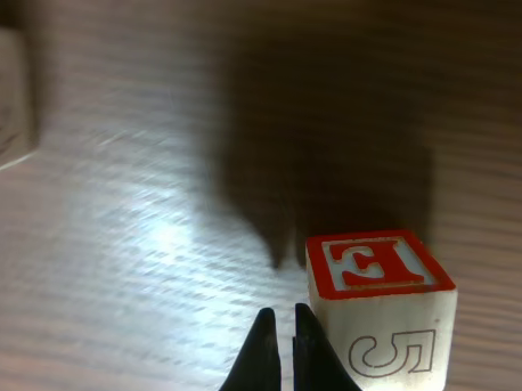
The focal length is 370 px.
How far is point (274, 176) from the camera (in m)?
0.100
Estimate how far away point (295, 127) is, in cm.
9.5
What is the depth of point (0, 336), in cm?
11.7
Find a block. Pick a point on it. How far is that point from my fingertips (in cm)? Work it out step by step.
Where the fingertips would meet: pixel (273, 339), depth ≈ 9.5 cm
Block: pixel (383, 292), depth ≈ 8.2 cm
Ahead = object depth − fingertip depth = 8.2 − 9.5 = -1.3 cm
Right of the fingertips ≈ 2.4 cm
Down from the fingertips ≈ -1.5 cm
Straight-line distance = √(ahead² + right² + down²) = √((-1.3)² + 2.4² + (-1.5)²) = 3.1 cm
